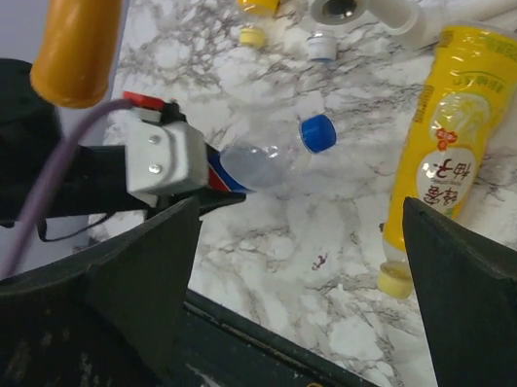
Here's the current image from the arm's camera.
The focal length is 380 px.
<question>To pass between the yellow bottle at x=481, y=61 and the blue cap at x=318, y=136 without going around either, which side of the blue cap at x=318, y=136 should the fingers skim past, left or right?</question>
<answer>Right</answer>
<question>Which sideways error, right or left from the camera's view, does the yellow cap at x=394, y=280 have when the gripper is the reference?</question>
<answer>Right</answer>
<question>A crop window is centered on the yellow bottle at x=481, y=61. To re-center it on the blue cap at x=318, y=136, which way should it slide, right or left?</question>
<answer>Left</answer>
